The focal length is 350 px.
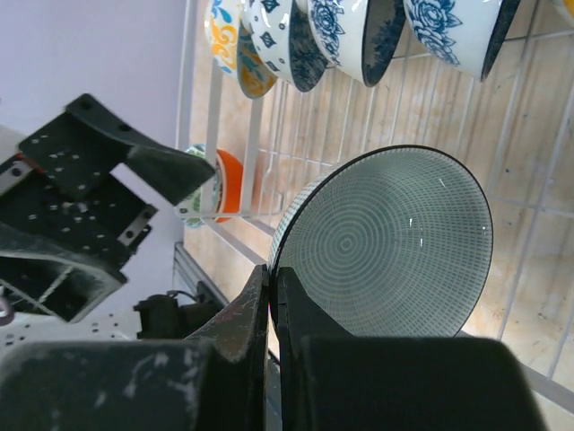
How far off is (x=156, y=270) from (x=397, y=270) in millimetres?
852

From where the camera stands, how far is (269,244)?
19.83 inches

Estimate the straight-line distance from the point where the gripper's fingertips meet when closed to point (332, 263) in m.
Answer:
0.040

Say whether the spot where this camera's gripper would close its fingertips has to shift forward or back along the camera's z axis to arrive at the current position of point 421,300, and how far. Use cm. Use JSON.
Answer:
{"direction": "forward", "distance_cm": 3.1}

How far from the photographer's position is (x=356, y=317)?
7.16 inches

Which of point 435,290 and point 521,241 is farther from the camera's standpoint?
point 521,241

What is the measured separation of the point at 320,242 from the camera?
17.2 centimetres

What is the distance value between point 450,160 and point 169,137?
787 mm

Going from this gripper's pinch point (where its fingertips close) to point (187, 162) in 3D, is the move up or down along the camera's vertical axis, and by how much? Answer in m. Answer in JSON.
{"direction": "up", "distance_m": 0.055}

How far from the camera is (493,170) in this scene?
23.9 centimetres

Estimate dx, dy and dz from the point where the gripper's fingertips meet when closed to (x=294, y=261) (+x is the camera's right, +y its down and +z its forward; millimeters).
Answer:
(7, 0, 13)

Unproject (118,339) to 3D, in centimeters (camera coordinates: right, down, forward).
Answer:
(-26.4, 19.1, 54.8)

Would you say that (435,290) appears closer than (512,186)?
Yes

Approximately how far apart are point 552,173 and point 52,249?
0.286m

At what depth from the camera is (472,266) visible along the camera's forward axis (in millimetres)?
170

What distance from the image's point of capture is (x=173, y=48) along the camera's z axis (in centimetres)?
78.5

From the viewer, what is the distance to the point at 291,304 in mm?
96

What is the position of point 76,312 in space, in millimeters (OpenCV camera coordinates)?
(-128, 57, 211)

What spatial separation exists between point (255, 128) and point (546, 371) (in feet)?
1.173

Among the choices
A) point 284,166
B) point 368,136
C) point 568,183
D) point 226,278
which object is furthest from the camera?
point 226,278

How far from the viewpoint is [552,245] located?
21.2 cm

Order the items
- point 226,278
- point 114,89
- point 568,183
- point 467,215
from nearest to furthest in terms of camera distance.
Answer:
1. point 467,215
2. point 568,183
3. point 226,278
4. point 114,89

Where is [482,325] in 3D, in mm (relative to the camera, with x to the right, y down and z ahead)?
(140, 76, 249)

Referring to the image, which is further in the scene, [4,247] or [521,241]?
[521,241]

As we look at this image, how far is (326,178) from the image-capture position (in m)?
0.137

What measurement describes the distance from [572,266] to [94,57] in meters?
0.847

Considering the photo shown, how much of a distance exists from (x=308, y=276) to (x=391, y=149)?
70 millimetres
